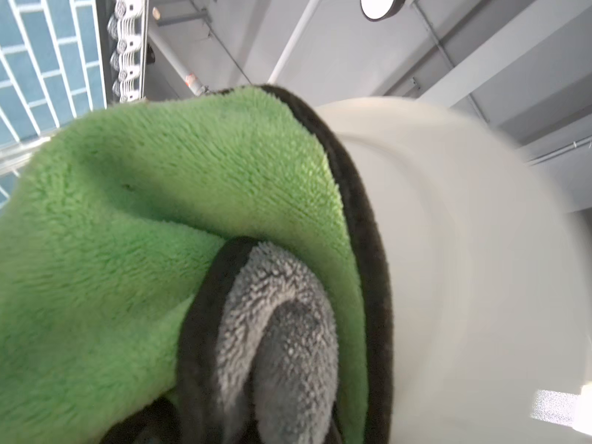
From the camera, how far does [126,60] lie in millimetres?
611

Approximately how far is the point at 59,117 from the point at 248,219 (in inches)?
30.70

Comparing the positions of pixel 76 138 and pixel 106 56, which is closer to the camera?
pixel 76 138

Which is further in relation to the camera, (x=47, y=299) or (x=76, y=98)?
(x=76, y=98)

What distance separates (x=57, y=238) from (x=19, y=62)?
2.070ft

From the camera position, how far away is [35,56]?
0.450 m

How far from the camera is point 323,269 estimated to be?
0.063 meters

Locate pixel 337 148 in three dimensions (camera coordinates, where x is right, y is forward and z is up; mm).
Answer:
(10, 61, 16)

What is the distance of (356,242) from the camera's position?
0.060m

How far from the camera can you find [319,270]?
6.4 cm

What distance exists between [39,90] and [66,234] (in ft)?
2.253

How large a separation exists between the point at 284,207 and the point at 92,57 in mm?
716

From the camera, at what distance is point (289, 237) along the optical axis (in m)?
0.063

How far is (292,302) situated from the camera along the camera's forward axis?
61 millimetres

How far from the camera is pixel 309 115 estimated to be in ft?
0.207

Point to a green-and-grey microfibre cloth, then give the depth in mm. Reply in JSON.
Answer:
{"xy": [138, 231], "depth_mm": 58}

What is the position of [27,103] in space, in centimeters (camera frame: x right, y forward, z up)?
(-53.3, 50.1, 22.0)
